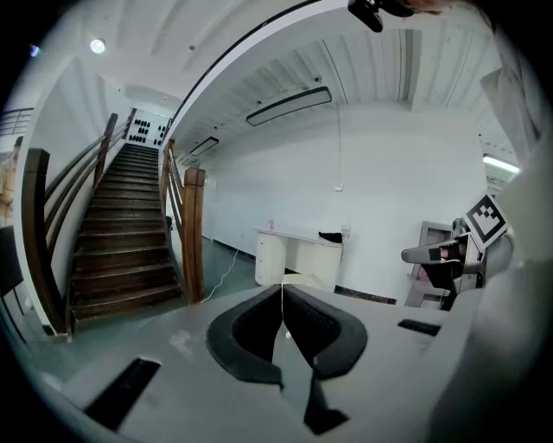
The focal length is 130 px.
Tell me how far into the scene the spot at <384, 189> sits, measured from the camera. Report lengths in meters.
Roughly 1.228 m.
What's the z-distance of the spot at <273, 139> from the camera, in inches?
81.6 in, roughly.
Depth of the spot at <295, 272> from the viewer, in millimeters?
That's 1840 mm.
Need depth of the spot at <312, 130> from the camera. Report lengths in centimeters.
It's roughly 168.4 cm from the lens.
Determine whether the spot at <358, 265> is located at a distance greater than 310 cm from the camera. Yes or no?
No
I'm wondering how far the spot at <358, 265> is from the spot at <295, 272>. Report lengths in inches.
Around 34.1 in.
